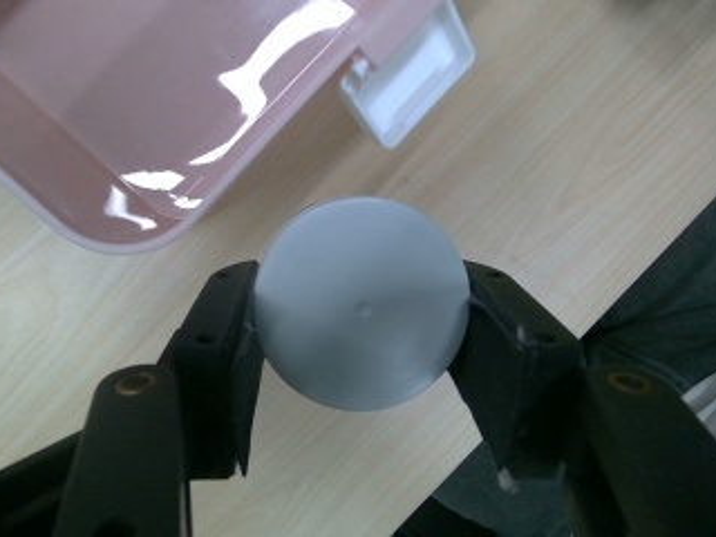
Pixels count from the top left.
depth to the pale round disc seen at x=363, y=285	8.5 centimeters
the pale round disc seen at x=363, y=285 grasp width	3.8 centimeters
